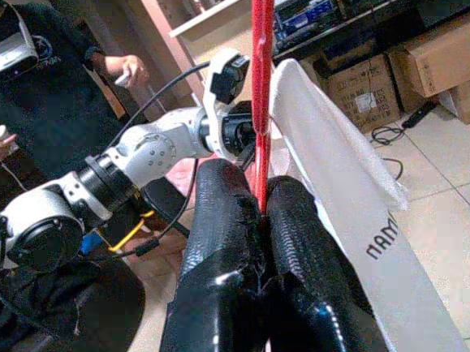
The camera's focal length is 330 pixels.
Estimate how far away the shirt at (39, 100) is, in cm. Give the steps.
Actual size ≈ 36.5 cm
Edges: (13, 133), (89, 40)
Apparent size = √((89 - 13)² + (133 - 40)²) = 120 px
Distance from the camera = focal length × actual size / apparent size = 330 × 36.5 / 120 = 100.4 cm
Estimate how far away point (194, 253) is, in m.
0.062
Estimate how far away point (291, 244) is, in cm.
6.4
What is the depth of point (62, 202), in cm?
34.2
